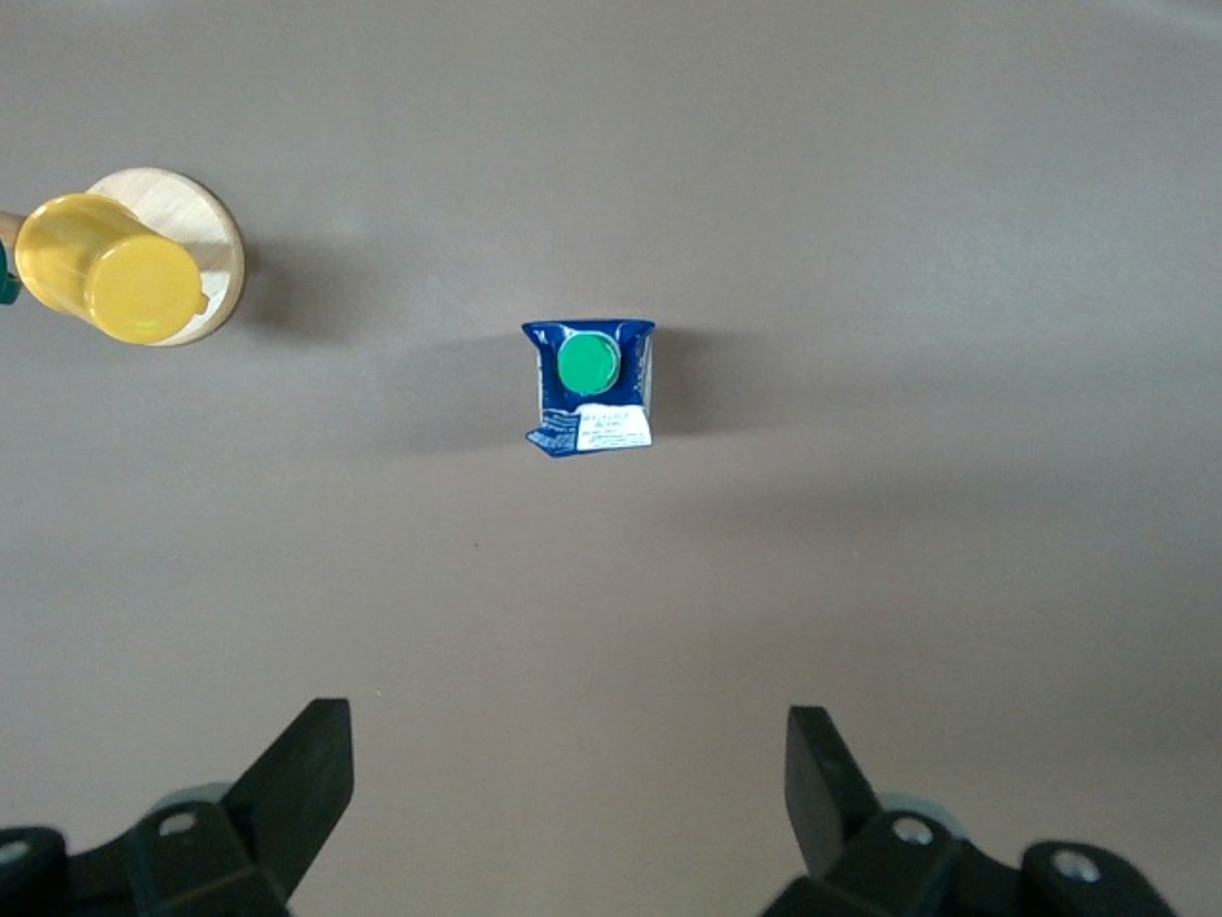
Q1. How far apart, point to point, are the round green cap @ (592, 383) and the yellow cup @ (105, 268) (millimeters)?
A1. About 280 millimetres.

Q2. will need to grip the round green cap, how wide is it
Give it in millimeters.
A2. About 32 millimetres.

